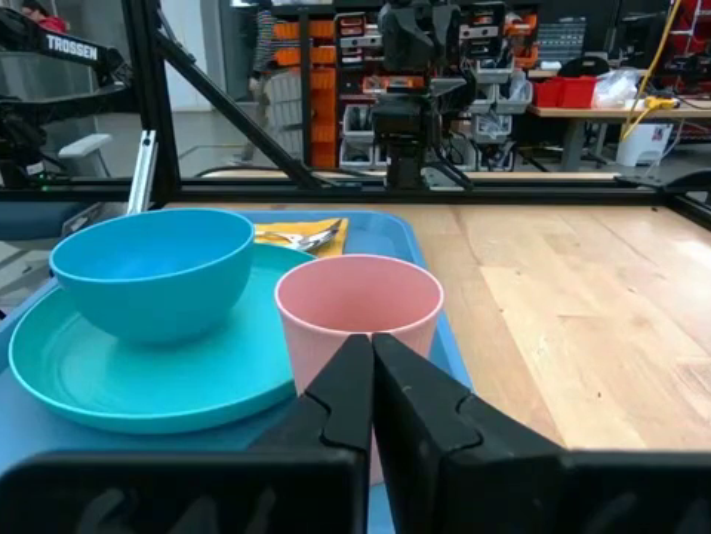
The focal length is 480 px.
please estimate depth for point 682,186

27.0 inches.

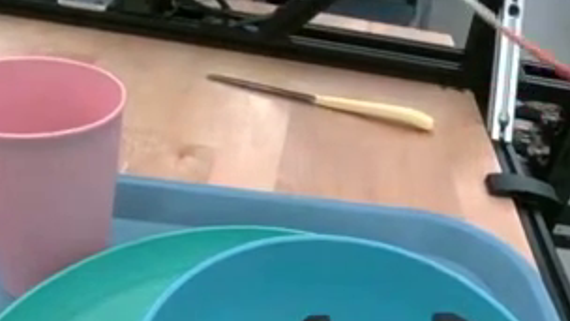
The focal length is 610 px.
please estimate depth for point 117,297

12.0 inches.

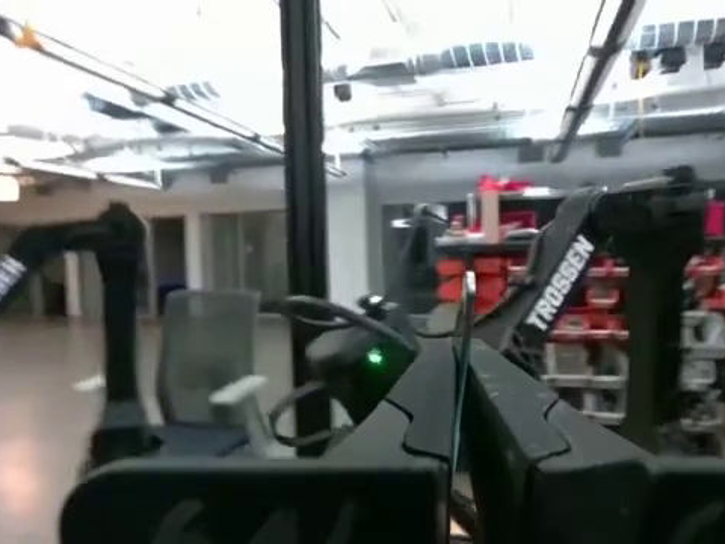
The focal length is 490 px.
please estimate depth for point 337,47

141.8 inches.

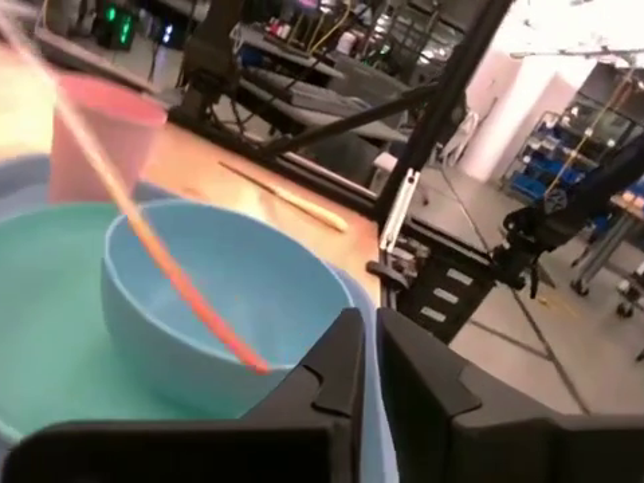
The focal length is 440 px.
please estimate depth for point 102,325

10.2 inches.

